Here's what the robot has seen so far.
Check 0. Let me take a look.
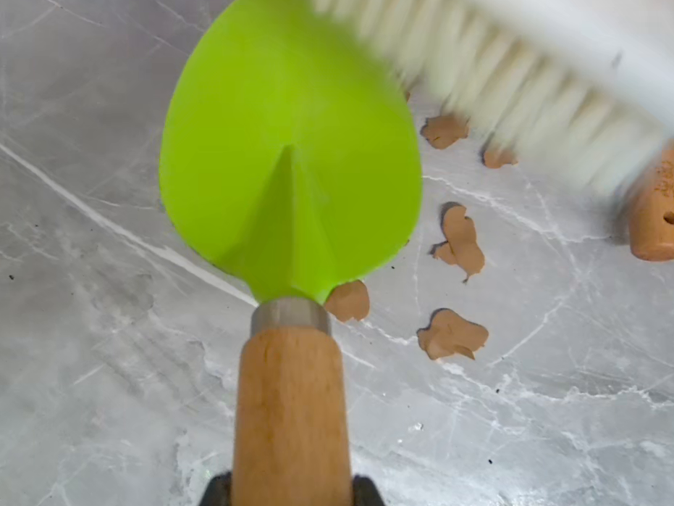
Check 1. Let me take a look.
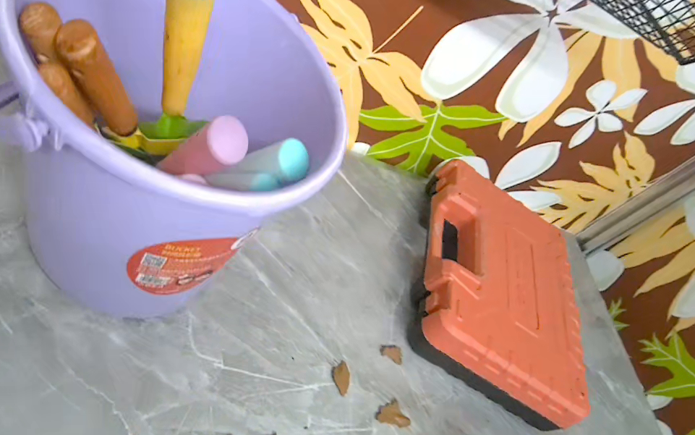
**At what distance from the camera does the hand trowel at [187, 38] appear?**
I'd estimate 270 millimeters.

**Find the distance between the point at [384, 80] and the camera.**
Roughly 622 millimeters.

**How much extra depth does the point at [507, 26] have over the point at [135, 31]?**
Around 261 millimeters deeper.

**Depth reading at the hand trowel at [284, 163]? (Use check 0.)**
Roughly 128 millimeters from the viewpoint.

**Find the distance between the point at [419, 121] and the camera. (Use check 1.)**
That's 681 millimeters.

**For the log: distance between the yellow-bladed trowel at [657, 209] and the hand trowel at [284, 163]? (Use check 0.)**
Best guess: 220 millimeters.

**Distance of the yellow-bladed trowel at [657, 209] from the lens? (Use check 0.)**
Roughly 263 millimeters.

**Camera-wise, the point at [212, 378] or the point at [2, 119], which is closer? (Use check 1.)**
Closer: the point at [2, 119]

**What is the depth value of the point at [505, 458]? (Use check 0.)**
I'd say 264 millimeters.

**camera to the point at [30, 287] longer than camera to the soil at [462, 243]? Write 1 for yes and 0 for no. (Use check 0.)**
0

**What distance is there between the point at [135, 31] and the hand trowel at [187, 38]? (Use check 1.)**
approx 100 millimeters

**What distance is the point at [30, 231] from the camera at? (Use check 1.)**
Looks like 312 millimeters.

